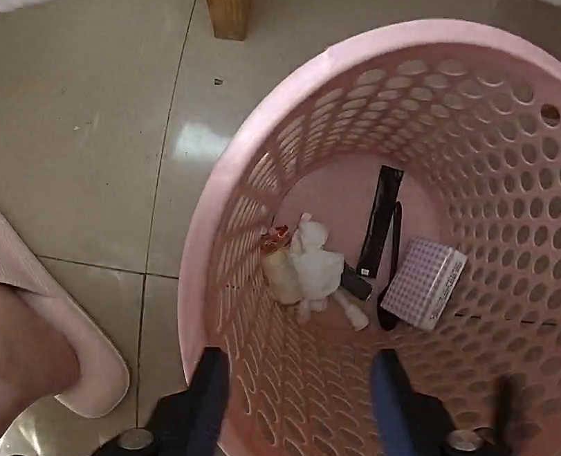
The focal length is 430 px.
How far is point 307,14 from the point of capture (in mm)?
362

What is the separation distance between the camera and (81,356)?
1.151 feet

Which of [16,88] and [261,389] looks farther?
[16,88]

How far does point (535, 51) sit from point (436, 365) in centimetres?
24.1

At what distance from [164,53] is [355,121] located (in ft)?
0.66

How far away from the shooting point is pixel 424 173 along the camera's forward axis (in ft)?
1.16

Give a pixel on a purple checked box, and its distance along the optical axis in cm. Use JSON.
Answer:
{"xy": [425, 283], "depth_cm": 34.4}

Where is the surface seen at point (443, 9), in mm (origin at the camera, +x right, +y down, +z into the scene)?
(163, -226, 371)

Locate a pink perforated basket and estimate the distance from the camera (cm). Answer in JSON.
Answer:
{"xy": [438, 34], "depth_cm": 15.1}

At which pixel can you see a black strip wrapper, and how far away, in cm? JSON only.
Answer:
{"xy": [380, 224], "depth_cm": 37.7}

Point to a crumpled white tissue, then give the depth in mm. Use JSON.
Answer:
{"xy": [317, 266], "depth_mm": 368}

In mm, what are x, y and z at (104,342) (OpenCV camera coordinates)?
(-165, 105, 361)

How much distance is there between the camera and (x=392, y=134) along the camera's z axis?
0.31 m

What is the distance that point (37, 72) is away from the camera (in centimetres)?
34.5

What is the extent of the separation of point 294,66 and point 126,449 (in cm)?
35.3

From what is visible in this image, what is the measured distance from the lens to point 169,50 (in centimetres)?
35.6

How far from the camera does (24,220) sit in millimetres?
358

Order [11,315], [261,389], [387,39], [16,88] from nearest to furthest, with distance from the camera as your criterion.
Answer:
[387,39]
[261,389]
[11,315]
[16,88]

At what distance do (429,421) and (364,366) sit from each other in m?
0.26

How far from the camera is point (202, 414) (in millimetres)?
90

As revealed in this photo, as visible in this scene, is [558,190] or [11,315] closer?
[558,190]
